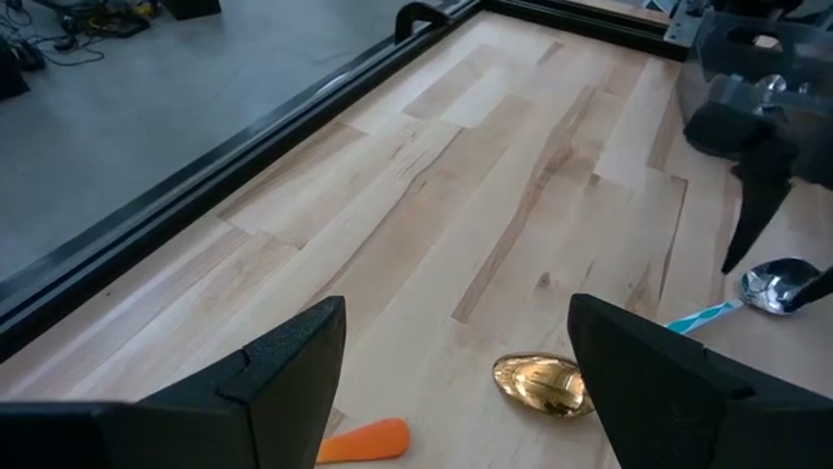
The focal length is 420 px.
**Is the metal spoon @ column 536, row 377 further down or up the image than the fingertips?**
down

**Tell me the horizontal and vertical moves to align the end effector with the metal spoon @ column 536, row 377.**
right 0.065 m, down 0.121 m

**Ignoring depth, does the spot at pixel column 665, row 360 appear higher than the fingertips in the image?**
no

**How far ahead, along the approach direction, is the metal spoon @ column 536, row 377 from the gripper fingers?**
0.129 m

